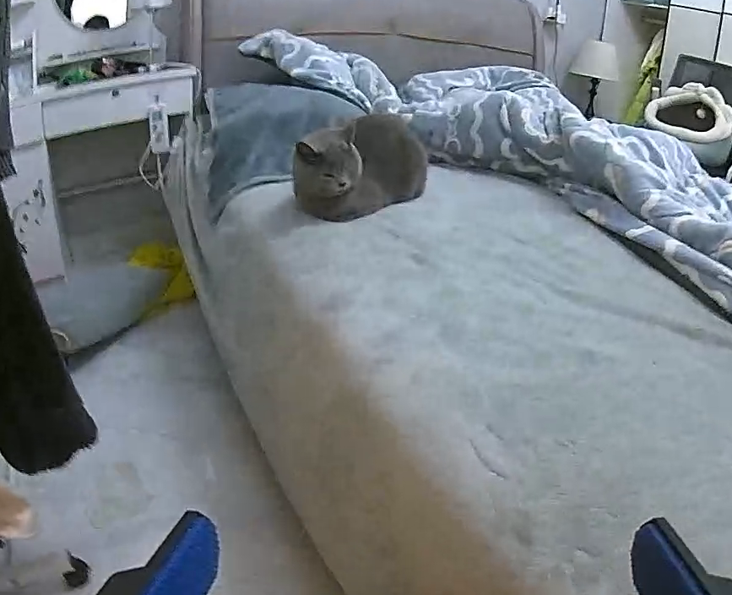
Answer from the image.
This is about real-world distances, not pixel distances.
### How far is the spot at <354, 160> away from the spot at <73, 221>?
Approx. 135 cm

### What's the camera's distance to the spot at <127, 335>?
Approx. 131 cm

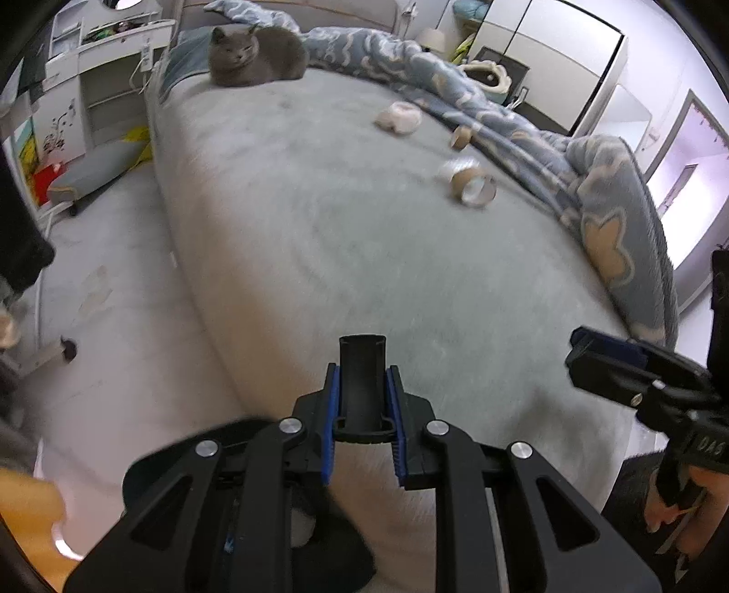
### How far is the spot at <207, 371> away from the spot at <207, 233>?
Approx. 37 cm

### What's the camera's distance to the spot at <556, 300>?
Approx. 23 cm

